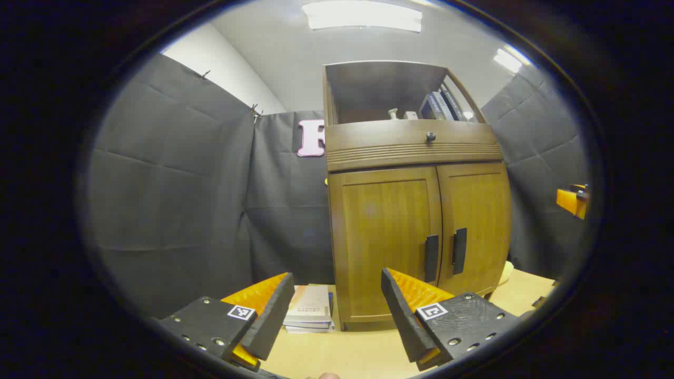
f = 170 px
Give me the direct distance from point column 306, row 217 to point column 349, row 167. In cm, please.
Roughly 45.2 cm
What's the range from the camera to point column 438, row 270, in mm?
Roughly 309 mm
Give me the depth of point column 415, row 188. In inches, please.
Roughly 13.5 in
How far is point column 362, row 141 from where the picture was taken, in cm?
Roughly 36.2 cm
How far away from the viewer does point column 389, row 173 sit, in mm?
Roughly 341 mm
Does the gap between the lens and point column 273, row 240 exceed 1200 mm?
No
